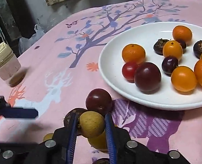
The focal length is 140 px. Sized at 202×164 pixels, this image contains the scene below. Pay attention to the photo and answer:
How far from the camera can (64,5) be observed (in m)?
1.23

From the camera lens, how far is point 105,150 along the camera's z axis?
0.16m

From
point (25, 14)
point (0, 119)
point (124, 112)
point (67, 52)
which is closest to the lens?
point (124, 112)

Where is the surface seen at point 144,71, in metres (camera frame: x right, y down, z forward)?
(0.059, -0.015, 0.186)

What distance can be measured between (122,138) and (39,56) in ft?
1.49

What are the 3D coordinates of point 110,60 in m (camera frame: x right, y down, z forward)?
(0.018, -0.042, 0.272)

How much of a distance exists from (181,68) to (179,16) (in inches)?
12.50

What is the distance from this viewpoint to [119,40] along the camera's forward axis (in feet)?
1.01

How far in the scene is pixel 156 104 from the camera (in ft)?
0.49

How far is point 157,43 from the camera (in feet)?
0.84

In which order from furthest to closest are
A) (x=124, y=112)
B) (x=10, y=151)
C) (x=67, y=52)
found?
(x=67, y=52) → (x=124, y=112) → (x=10, y=151)

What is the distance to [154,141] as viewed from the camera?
0.15m

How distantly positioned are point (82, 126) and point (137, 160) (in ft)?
0.18

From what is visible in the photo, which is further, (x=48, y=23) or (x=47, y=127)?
(x=48, y=23)

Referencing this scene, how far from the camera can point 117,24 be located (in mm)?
446

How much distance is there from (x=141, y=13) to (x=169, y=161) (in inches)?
19.92

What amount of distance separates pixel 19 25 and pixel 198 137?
1.79 metres

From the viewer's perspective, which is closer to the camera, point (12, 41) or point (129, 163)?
point (129, 163)

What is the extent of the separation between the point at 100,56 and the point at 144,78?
0.352 ft

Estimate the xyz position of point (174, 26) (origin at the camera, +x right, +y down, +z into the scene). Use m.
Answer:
(0.180, -0.133, 0.291)

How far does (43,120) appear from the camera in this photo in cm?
23.2

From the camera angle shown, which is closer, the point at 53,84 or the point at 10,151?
the point at 10,151

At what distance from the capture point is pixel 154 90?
199 mm
